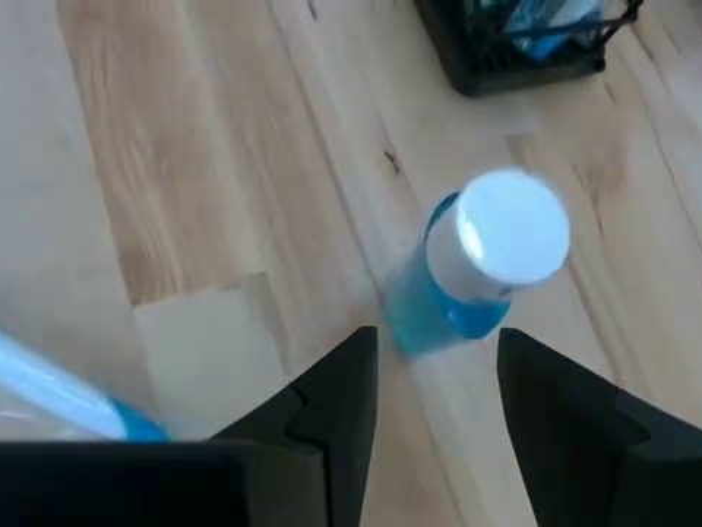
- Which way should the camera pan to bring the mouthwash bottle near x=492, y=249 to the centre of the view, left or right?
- Right.
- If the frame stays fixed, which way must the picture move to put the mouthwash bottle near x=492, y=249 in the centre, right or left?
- Left.
